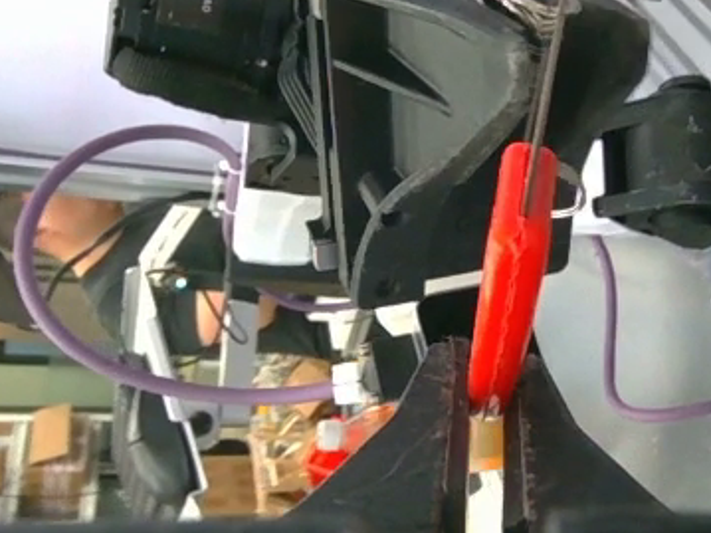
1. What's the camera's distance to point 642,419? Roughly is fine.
66 cm
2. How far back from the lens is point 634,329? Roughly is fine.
70 cm
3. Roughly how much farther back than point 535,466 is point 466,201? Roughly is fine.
17 cm
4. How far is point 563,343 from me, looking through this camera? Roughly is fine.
82 cm
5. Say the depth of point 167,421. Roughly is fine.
64 cm
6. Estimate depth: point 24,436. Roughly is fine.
380 cm
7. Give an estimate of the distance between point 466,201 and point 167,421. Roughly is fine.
44 cm
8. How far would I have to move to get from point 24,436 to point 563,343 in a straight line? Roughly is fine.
340 cm
